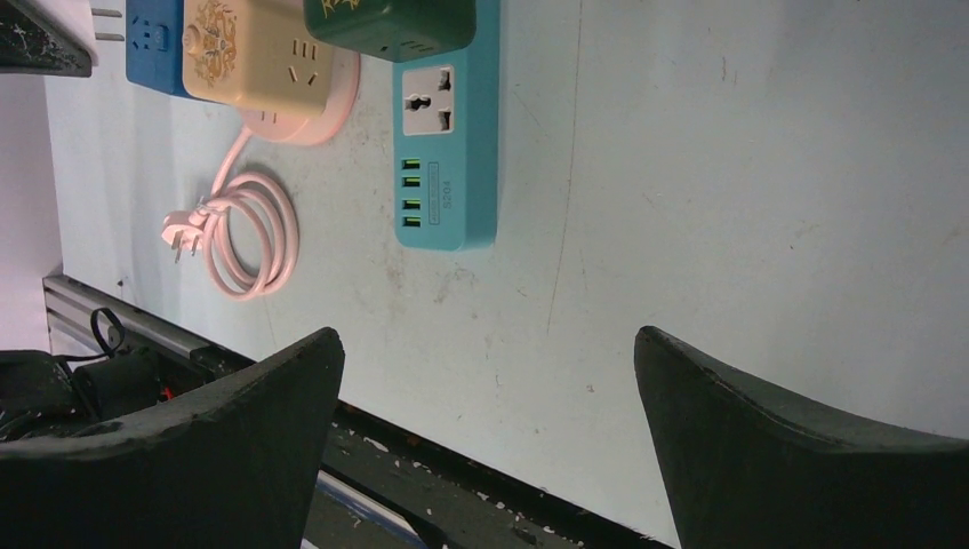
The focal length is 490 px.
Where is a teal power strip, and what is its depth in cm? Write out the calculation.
Pixel: (446, 85)
Endpoints: (395, 124), (498, 125)
Apparent span = sqrt((498 - 395)^2 + (125 - 124)^2) = 103 px
Actual span: about 5.6 cm
Distance = focal length * actual span / apparent span = 490 * 5.6 / 103 = 26.6 cm
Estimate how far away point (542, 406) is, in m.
0.28
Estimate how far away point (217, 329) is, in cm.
45.0
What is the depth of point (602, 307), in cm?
25.3
